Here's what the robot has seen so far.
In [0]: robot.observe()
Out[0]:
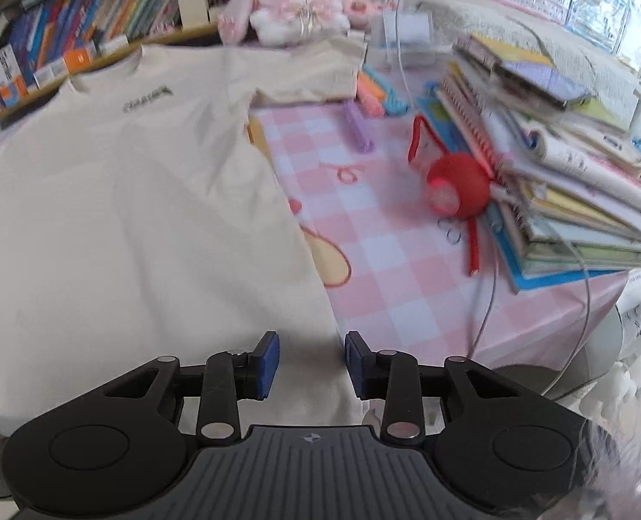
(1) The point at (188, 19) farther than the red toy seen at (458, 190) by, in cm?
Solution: 23.7 centimeters
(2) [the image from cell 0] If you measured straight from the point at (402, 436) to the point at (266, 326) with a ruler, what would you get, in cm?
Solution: 10.7 centimeters
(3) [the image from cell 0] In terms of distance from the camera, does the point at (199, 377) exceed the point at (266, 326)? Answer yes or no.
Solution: No
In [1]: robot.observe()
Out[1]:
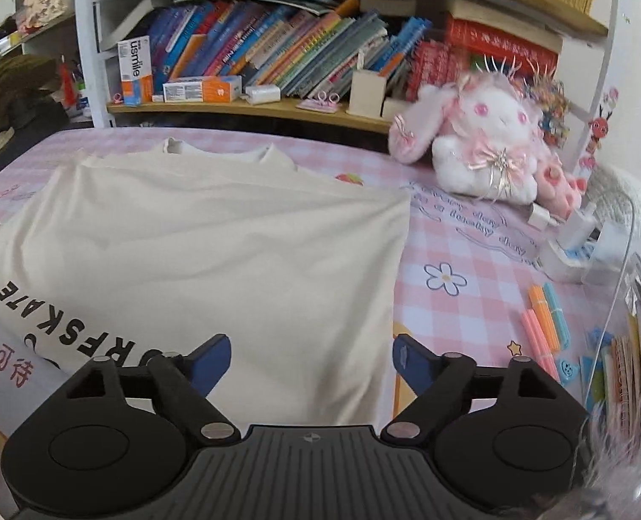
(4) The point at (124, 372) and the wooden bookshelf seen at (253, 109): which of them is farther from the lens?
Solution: The wooden bookshelf seen at (253, 109)
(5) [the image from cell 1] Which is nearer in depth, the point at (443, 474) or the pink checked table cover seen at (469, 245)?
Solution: The point at (443, 474)
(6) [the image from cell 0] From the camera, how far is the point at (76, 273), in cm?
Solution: 19.3 centimeters
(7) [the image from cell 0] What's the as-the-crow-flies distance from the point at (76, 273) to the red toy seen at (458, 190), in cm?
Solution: 28.9 centimeters
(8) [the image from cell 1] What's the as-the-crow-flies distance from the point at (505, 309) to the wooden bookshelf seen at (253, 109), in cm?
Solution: 47.2 centimeters
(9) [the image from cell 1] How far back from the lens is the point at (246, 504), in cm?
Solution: 3.8 centimeters
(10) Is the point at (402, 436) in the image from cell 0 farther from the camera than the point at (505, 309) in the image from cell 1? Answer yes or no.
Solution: No
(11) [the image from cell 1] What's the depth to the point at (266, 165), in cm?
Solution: 39.3 centimeters
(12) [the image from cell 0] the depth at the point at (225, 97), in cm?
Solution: 33.3 centimeters
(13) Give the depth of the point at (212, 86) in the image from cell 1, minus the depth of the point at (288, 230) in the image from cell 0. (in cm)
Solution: 27.4 centimeters
